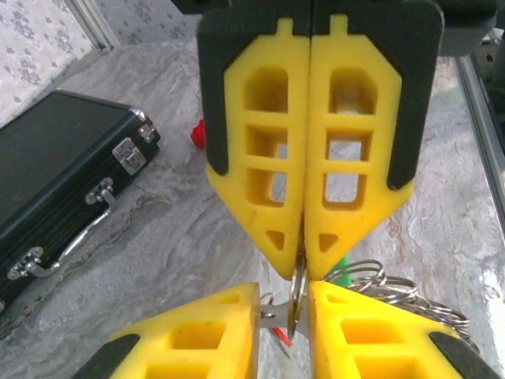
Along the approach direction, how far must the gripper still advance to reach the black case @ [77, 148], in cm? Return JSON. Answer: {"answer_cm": 27.0}
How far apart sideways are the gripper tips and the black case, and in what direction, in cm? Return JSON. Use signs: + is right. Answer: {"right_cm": -22.4}
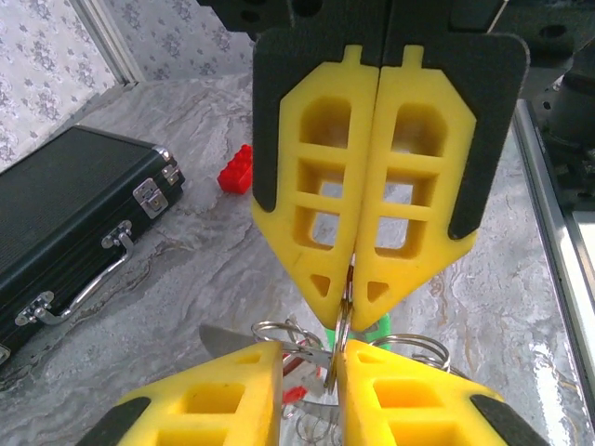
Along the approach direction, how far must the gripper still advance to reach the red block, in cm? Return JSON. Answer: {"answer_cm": 32.4}
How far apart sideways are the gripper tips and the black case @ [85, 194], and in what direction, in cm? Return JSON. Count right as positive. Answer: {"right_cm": -22.2}
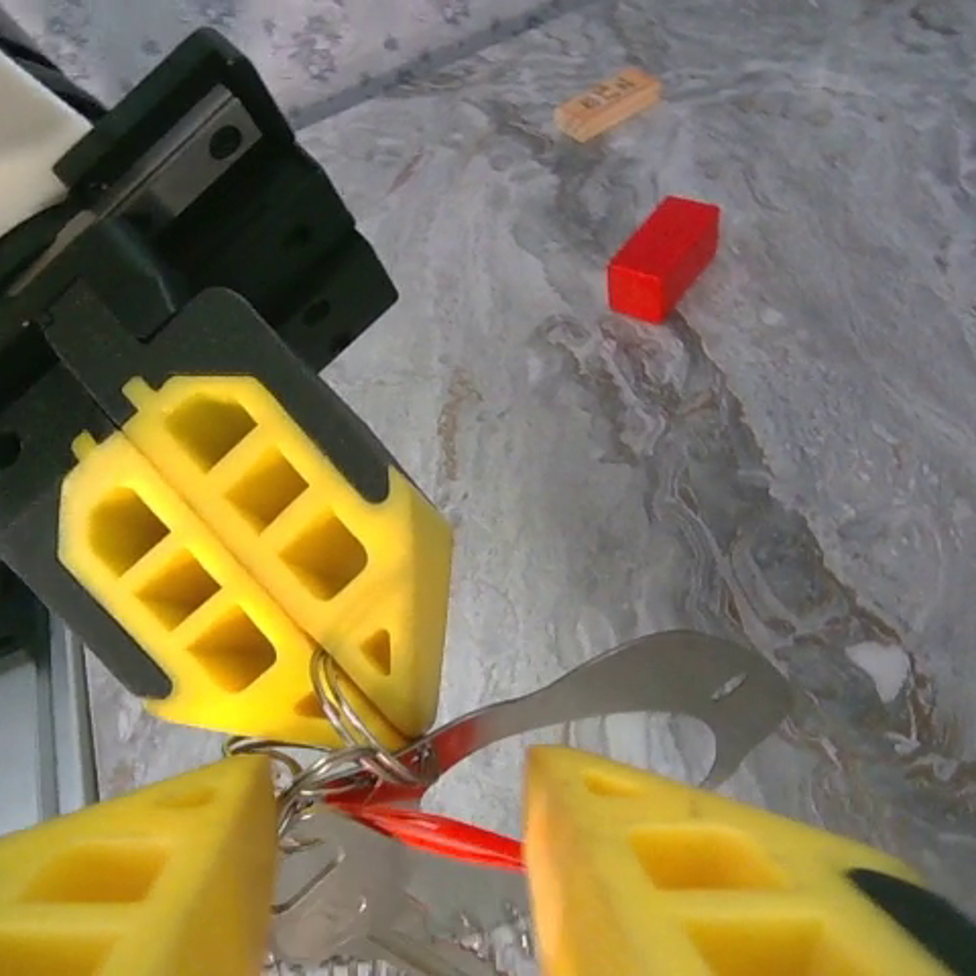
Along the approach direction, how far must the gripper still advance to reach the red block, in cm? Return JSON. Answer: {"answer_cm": 32.5}
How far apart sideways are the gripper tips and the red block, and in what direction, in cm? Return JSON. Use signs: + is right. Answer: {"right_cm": 13.3}
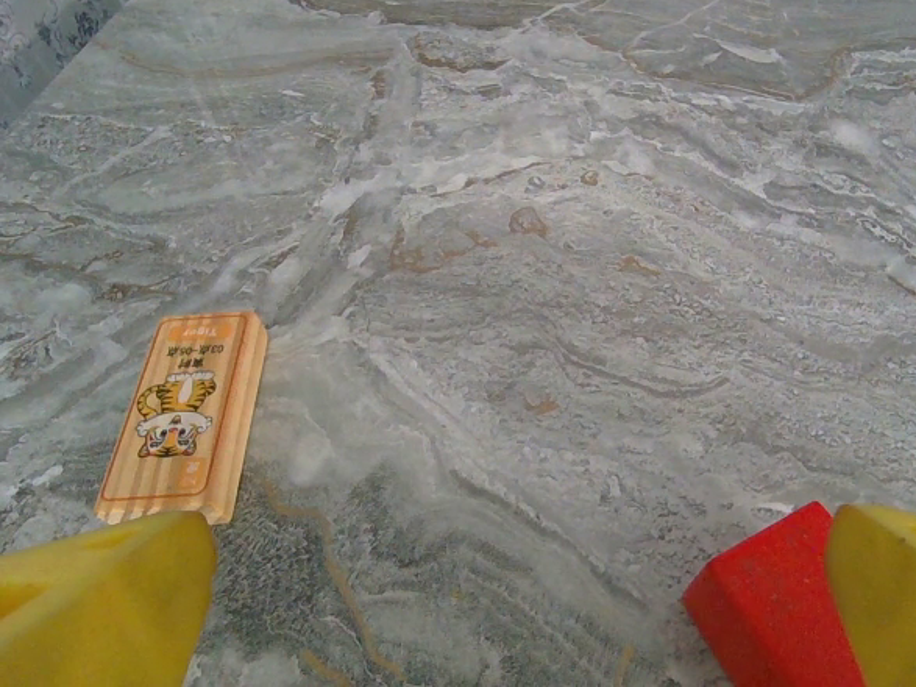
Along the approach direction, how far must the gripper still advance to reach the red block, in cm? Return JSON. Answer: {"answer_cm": 1.2}
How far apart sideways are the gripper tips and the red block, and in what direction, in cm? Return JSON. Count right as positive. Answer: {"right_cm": 4.7}
